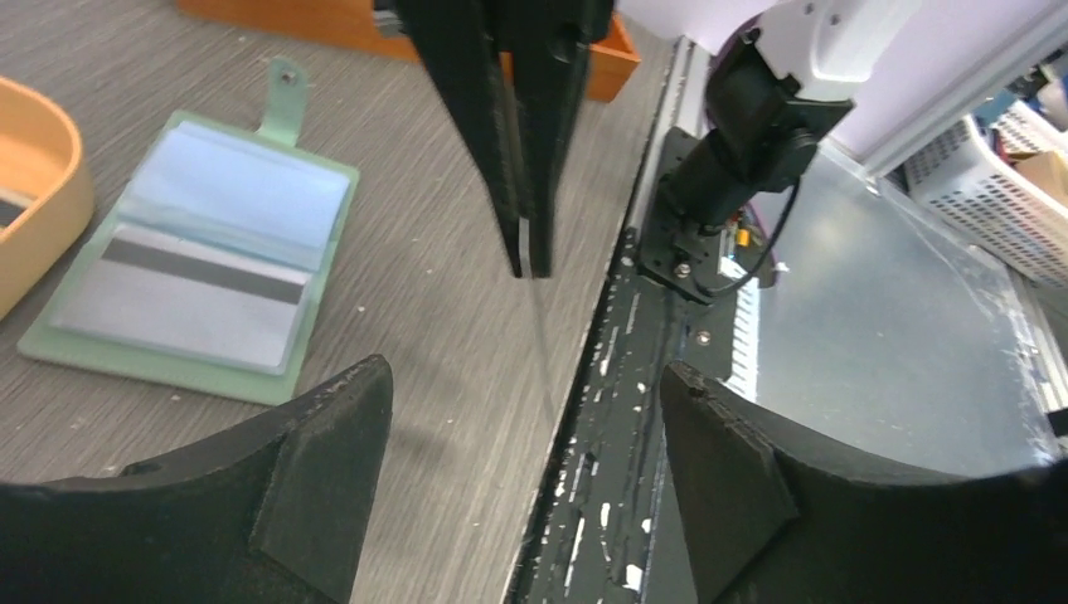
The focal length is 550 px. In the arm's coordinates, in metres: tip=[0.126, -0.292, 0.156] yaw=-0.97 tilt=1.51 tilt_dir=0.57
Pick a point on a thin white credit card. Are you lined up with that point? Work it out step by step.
Thin white credit card: pixel (525, 246)
Where the gripper would land if lowered straight down: (405, 506)
Offset right in the picture ~ -0.002 m
Offset up in the picture ~ 0.043 m
Picture right, in the arm's axes = (cos(yaw), sin(yaw)) = (cos(-0.97), sin(-0.97)) = (0.565, -0.825)
Picture up, in the arm's axes = (-sin(yaw), cos(yaw)) = (0.825, 0.565)
Move = offset right * picture right + offset up * picture up = -0.002 * (0.565, -0.825) + 0.043 * (0.825, 0.565) = (0.034, 0.026) m
New position = tip + move = (0.126, -0.292) + (0.034, 0.026) = (0.160, -0.266) m
Length of the move = sqrt(0.034**2 + 0.026**2) = 0.043 m
Lined up (within 0.02 m)? 0.043 >= 0.02, so no
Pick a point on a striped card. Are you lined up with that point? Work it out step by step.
Striped card: pixel (176, 315)
Where the gripper would land if lowered straight down: (405, 506)
Offset right in the picture ~ -0.118 m
Offset up in the picture ~ 0.068 m
Picture right, in the arm's axes = (cos(yaw), sin(yaw)) = (cos(-0.97), sin(-0.97)) = (0.565, -0.825)
Picture up, in the arm's axes = (-sin(yaw), cos(yaw)) = (0.825, 0.565)
Move = offset right * picture right + offset up * picture up = -0.118 * (0.565, -0.825) + 0.068 * (0.825, 0.565) = (-0.011, 0.136) m
New position = tip + move = (0.126, -0.292) + (-0.011, 0.136) = (0.115, -0.156) m
Length of the move = sqrt((-0.011)**2 + 0.136**2) = 0.136 m
Lined up (within 0.02 m)? 0.136 >= 0.02, so no
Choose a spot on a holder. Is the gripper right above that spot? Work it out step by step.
Holder: pixel (151, 368)
Where the gripper would land if lowered straight down: (405, 506)
Offset right in the picture ~ -0.120 m
Offset up in the picture ~ 0.042 m
Picture right, in the arm's axes = (cos(yaw), sin(yaw)) = (cos(-0.97), sin(-0.97)) = (0.565, -0.825)
Picture up, in the arm's axes = (-sin(yaw), cos(yaw)) = (0.825, 0.565)
Move = offset right * picture right + offset up * picture up = -0.120 * (0.565, -0.825) + 0.042 * (0.825, 0.565) = (-0.033, 0.123) m
New position = tip + move = (0.126, -0.292) + (-0.033, 0.123) = (0.093, -0.169) m
Length of the move = sqrt((-0.033)**2 + 0.123**2) = 0.127 m
Lined up (within 0.02 m)? 0.127 >= 0.02, so no
